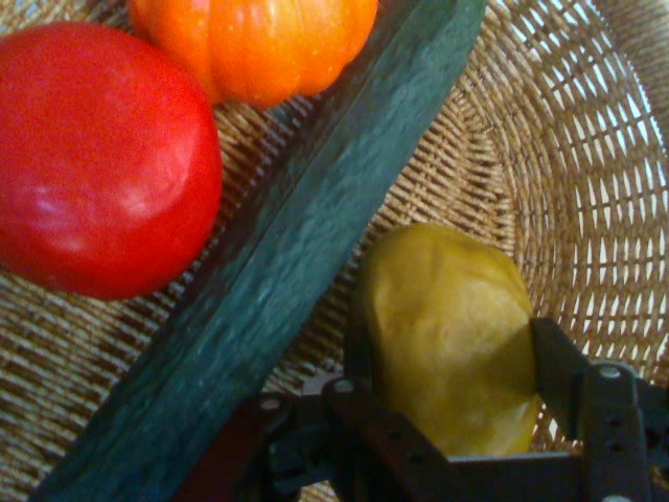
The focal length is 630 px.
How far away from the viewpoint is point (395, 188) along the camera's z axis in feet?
0.829

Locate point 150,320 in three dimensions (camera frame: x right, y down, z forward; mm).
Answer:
(-63, 24, 217)

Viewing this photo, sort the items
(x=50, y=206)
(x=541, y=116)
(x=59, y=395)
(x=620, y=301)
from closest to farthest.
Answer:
1. (x=50, y=206)
2. (x=59, y=395)
3. (x=620, y=301)
4. (x=541, y=116)

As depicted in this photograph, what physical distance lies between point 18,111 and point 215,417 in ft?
0.303

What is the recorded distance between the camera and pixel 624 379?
5.26 inches

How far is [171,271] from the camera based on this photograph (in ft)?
0.606

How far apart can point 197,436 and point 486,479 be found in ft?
0.284

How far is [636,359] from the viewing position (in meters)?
0.215

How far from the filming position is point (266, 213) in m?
0.193

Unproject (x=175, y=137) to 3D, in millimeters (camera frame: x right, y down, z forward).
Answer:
(-43, -30, 171)

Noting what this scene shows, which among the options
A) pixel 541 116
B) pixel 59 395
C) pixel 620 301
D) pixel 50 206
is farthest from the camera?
pixel 541 116

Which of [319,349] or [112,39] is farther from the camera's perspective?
[319,349]

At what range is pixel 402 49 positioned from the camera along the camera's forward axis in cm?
22.1

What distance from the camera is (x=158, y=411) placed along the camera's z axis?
0.166m

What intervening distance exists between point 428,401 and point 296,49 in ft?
0.358

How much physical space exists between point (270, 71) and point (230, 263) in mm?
59

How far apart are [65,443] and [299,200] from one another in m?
0.108

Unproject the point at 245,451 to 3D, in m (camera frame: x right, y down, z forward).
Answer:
(-0.016, 0.037, 0.115)

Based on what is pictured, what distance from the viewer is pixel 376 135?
20.8 cm

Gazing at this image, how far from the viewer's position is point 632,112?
23.8 centimetres

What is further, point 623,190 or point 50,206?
point 623,190

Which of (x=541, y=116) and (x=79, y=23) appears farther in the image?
(x=541, y=116)

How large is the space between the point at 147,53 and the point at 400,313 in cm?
10.0
